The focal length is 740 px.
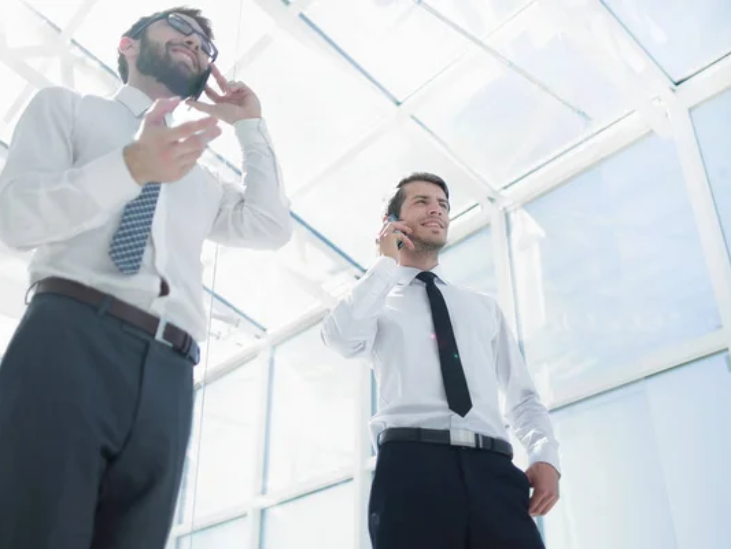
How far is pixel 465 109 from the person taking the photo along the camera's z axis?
14.5ft

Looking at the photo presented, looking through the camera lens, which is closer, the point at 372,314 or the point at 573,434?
the point at 372,314

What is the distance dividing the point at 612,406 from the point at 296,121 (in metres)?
2.62

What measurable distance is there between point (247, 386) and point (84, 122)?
5.49m

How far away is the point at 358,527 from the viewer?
4.77m

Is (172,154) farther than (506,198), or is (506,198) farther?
(506,198)

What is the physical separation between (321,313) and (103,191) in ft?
16.0

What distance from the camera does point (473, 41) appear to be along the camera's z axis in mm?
3942

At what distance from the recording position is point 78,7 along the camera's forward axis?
15.0ft

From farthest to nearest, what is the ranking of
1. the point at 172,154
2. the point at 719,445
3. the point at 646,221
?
1. the point at 646,221
2. the point at 719,445
3. the point at 172,154

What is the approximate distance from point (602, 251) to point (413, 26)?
162cm

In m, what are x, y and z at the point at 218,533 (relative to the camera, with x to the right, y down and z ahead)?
(-1.21, 2.14, 6.10)

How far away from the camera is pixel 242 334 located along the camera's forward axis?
655 centimetres

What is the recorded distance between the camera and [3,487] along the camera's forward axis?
0.86m

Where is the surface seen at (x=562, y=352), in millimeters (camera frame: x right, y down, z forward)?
(1061, 416, 3966)

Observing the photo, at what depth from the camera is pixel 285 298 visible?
6.14 m

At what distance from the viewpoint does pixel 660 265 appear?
11.7 ft

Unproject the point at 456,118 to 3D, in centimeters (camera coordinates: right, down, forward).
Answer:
(55, -95, 449)

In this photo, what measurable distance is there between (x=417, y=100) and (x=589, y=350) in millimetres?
1779

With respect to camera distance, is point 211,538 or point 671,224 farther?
point 211,538

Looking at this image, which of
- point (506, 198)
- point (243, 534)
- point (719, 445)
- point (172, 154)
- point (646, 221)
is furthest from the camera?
point (243, 534)

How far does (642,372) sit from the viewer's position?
3452mm

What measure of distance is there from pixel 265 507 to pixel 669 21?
14.1ft
